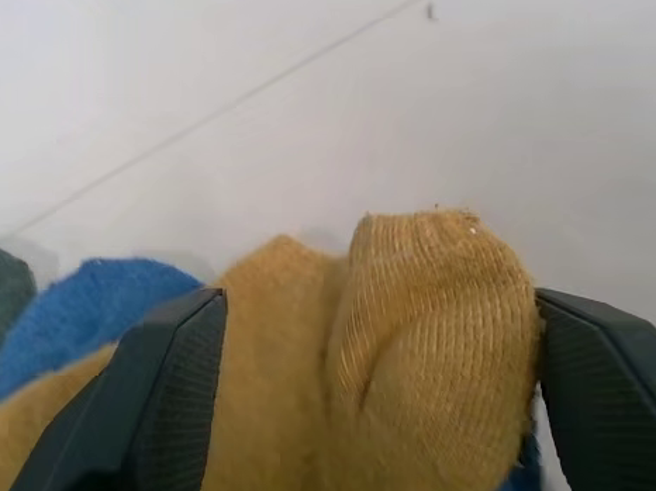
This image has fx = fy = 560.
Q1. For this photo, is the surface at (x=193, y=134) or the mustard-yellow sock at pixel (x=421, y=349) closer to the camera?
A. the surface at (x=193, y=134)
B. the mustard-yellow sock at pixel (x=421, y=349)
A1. B.

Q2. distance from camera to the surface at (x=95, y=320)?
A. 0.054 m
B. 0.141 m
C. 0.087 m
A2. B.

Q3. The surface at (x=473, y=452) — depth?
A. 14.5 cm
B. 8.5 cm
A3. B.

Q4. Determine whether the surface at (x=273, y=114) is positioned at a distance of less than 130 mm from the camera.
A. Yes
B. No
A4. B.

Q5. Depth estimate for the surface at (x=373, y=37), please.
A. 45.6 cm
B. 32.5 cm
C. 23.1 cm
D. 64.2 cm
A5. C.

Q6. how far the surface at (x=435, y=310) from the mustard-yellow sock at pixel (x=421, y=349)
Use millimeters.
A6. 8 mm.

